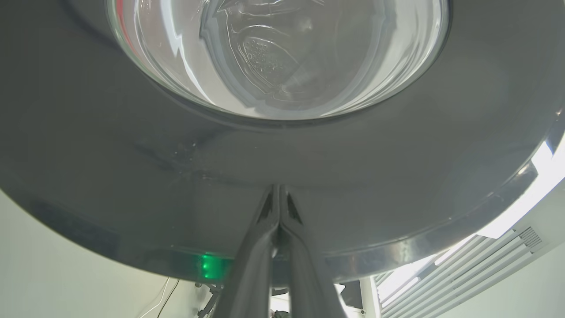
distance from camera to the spot at pixel (119, 282) = 0.802 meters
